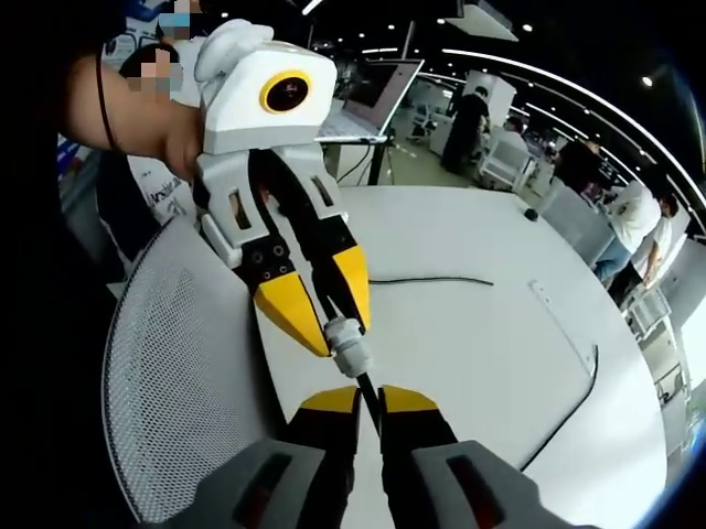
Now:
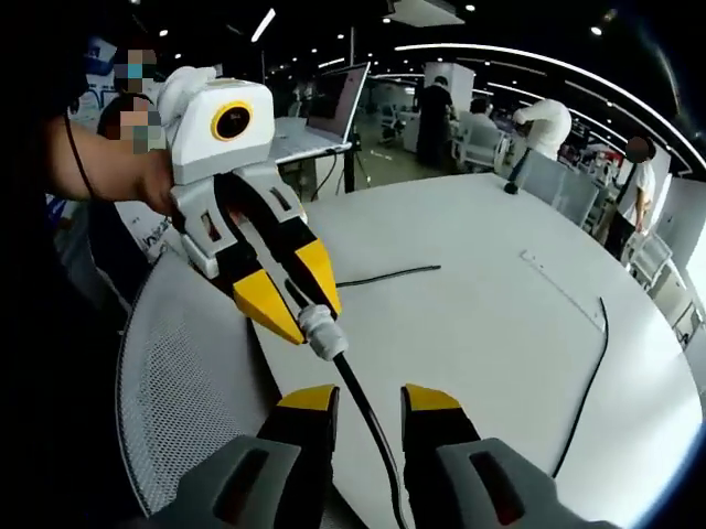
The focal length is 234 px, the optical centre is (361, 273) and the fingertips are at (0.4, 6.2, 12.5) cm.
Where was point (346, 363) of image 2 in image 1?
[368, 382]
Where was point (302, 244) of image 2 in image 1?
[341, 248]
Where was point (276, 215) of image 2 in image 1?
[316, 209]
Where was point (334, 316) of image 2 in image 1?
[362, 332]
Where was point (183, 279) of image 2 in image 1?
[191, 248]
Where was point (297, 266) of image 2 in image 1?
[332, 272]
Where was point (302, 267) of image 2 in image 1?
[338, 274]
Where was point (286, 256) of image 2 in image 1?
[321, 258]
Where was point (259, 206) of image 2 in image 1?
[297, 195]
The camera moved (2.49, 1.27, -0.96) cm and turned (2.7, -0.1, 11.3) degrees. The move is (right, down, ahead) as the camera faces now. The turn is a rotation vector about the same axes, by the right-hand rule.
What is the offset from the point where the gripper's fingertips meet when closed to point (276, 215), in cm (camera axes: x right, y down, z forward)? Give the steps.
Match in image 1: (316, 209)
Lens distortion: too large to triangulate
Depth by eye ≈ 14.2 cm
Right of the camera ≈ -5.5 cm
Down from the camera ≈ -3.8 cm
Offset = (right, down, depth) − fingertips = (-5.5, -3.8, 14.2) − (0.4, 6.2, 12.5) = (-5.9, -10.0, 1.7) cm
Is that point where the fingertips would close? no
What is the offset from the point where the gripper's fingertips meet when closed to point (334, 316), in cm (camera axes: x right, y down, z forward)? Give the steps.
Match in image 1: (362, 332)
Lens distortion: small
Without the rotation = (362, 332) rotated by (-2.7, 0.1, -11.3) degrees = (375, 342)
Disparity in x = 375 − 334 = 41 px
Pixels from centre = 375 − 361 = 14 px
Depth = (focal length × move right − pixels from centre × move ahead) ÷ disparity = (234 × 2.49 − 14 × (-0.96)) ÷ 41 = (582.66 − (-13.44)) ÷ 41 = 596.1 ÷ 41 = 14.5 cm
Right of the camera = (x − centre x) × depth ÷ focal length = (334 − 361) × 14.5 ÷ 234 = -1.7 cm
Down from the camera = (y − centre y) × depth ÷ focal length = (316 − 273) × 14.5 ÷ 234 = 2.7 cm
Offset = (right, down, depth) − fingertips = (-1.7, 2.7, 14.5) − (0.4, 6.2, 12.5) = (-2.1, -3.5, 2.0) cm
Is that point where the fingertips would close? no
